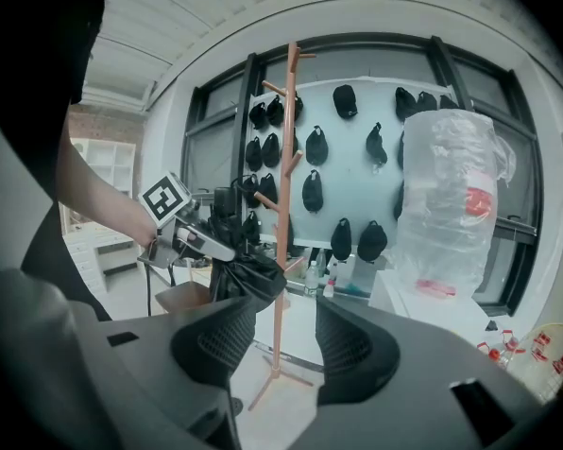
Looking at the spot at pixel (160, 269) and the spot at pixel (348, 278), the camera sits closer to the spot at pixel (348, 278).
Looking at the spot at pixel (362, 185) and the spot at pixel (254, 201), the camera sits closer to the spot at pixel (362, 185).
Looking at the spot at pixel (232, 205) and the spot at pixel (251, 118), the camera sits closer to the spot at pixel (232, 205).
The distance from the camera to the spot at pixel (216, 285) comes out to 0.259 meters.
